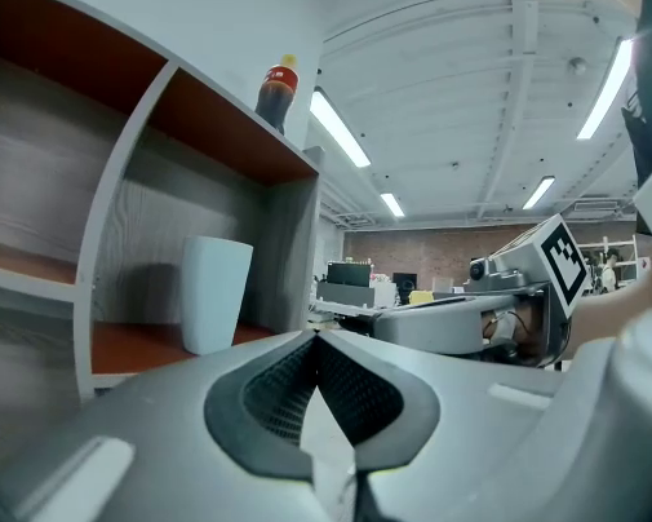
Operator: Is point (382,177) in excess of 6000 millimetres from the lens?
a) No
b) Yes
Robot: a
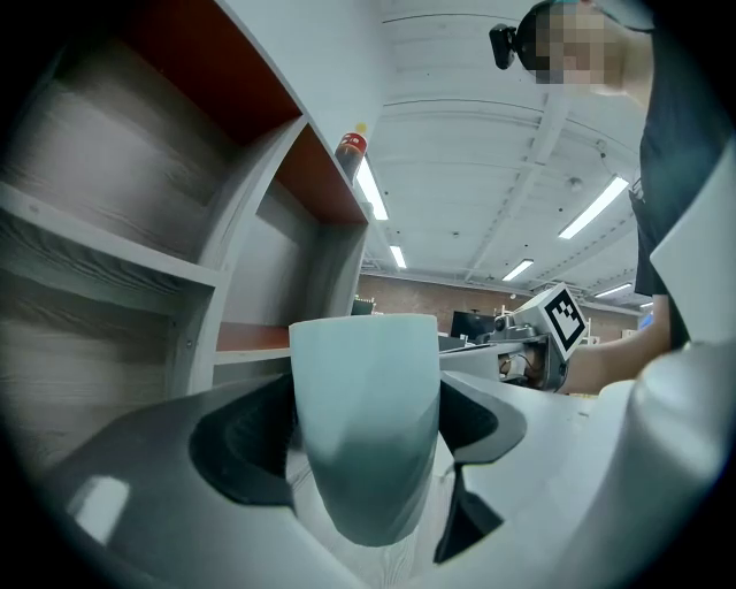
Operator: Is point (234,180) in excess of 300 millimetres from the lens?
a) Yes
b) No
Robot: b
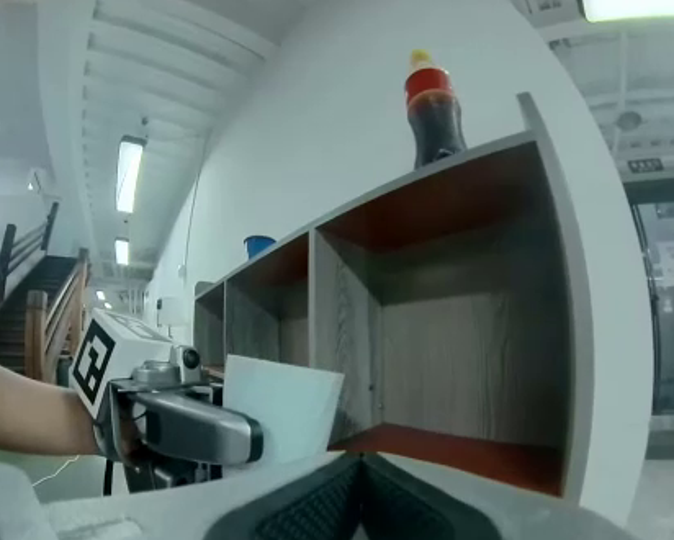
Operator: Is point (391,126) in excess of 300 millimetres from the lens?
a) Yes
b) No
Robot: a
